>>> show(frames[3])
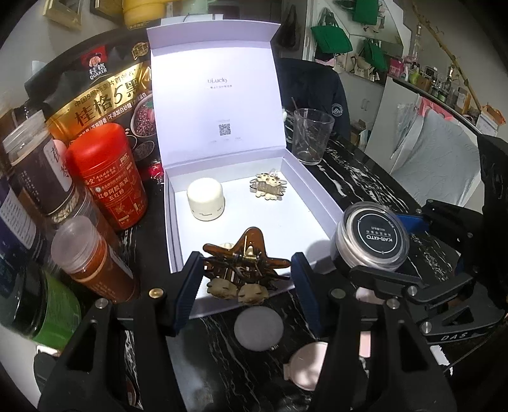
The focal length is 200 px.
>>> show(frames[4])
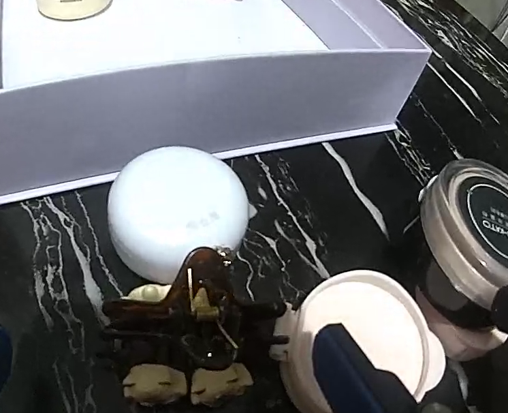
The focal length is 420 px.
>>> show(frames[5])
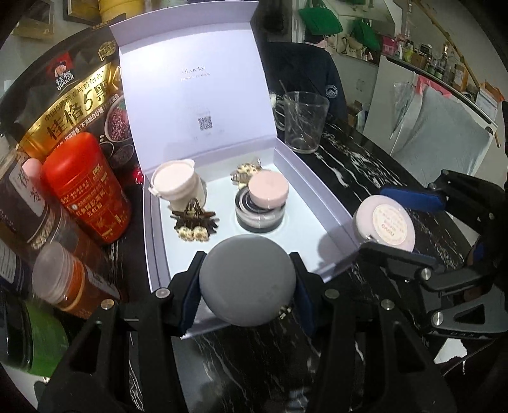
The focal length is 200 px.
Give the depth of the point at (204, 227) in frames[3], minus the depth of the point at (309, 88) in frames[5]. -0.291 m.
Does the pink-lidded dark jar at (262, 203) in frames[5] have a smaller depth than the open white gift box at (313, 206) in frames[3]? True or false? True.
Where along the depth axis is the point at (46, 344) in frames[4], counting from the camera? About 0.131 m.
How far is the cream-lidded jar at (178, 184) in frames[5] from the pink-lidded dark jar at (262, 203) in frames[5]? About 0.102 m.
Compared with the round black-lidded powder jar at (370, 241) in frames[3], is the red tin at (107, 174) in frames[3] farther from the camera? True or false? True.
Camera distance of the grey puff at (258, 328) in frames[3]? About 0.160 m.
